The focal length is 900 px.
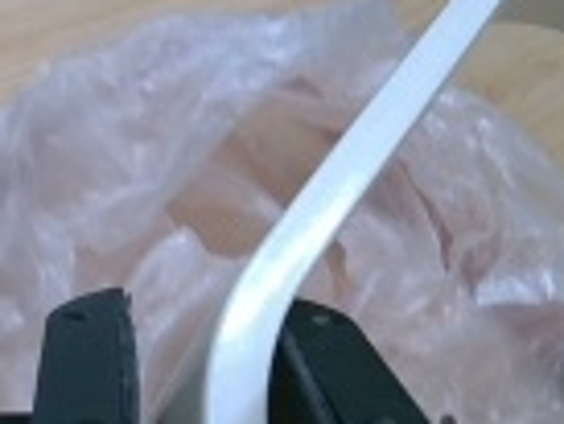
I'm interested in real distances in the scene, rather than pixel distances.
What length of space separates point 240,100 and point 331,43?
46 millimetres

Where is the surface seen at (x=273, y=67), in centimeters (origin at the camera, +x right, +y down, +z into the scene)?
(-0.4, -4.5, 29.2)

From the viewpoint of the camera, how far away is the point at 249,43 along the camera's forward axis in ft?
0.978

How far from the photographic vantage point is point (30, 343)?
24.5 centimetres

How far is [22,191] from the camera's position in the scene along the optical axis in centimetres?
25.9

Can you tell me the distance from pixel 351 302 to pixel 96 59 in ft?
0.379

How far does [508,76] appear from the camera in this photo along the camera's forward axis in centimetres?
49.9

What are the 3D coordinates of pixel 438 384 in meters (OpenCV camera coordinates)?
(0.051, 0.059, 0.312)

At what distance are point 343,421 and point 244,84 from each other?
0.714 feet

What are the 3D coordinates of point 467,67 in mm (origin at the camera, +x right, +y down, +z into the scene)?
(90, -72, 491)

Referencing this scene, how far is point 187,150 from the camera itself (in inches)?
11.02

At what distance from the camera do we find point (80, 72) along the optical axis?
0.285m

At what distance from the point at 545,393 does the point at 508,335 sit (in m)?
0.023

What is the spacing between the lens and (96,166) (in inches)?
11.06

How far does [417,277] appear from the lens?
322mm

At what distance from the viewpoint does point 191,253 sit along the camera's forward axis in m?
0.280
